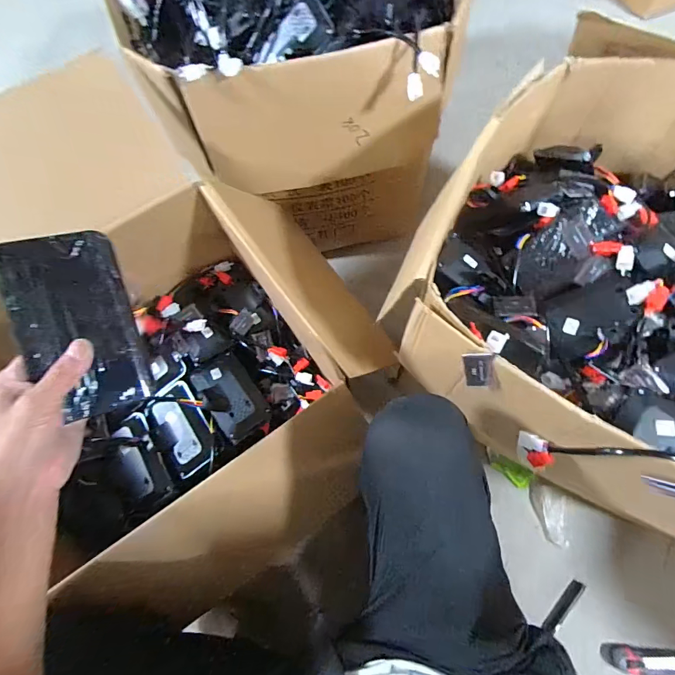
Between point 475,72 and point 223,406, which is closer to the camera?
point 223,406

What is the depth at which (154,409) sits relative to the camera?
2.624 ft

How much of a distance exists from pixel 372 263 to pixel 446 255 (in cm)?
44.3

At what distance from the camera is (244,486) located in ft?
1.718

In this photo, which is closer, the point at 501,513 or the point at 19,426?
the point at 19,426

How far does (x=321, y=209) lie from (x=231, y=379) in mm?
405

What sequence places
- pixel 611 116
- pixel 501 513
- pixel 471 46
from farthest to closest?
pixel 471 46, pixel 501 513, pixel 611 116

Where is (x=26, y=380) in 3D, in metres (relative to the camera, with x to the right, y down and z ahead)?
(-0.267, 0.037, 0.369)

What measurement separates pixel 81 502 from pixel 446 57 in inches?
38.40

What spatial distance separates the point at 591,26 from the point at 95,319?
842 mm

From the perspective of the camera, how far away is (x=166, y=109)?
706 mm

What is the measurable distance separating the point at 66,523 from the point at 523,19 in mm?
1825

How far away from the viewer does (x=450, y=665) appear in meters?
0.439

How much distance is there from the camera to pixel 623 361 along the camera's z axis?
0.533m

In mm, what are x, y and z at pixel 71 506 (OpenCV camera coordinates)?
(-443, 284, 714)

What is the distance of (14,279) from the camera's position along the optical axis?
350mm

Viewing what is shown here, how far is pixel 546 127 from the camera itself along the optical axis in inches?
26.72

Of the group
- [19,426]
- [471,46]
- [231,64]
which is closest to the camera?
[19,426]

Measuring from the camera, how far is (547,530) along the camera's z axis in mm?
800

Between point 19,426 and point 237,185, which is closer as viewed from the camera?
point 19,426

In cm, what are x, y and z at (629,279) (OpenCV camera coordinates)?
(41.2, -8.1, 54.6)

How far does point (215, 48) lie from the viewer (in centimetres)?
72.8

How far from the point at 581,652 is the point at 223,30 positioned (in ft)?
4.238
